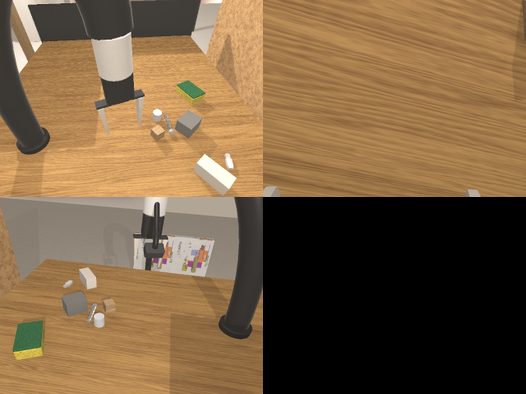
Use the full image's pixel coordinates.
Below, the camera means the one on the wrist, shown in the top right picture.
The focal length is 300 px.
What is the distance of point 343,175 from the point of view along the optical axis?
28.3 cm

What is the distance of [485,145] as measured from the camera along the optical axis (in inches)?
10.53

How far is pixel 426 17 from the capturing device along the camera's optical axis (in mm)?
211

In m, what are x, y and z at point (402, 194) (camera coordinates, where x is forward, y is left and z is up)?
(0.296, -0.008, -0.095)

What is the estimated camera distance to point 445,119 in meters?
0.254

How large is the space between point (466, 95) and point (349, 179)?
0.137 metres

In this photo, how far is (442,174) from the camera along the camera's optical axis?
28.4cm

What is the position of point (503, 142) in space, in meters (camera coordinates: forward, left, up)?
(0.266, -0.099, -0.040)

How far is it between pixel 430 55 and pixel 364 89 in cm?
5.9

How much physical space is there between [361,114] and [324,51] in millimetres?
60

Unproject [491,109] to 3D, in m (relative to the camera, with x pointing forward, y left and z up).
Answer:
(0.249, -0.082, -0.009)

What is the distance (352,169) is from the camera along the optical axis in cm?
28.0

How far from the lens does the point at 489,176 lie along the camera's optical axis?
286mm

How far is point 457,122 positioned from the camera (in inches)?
10.04

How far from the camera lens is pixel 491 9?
8.22 inches
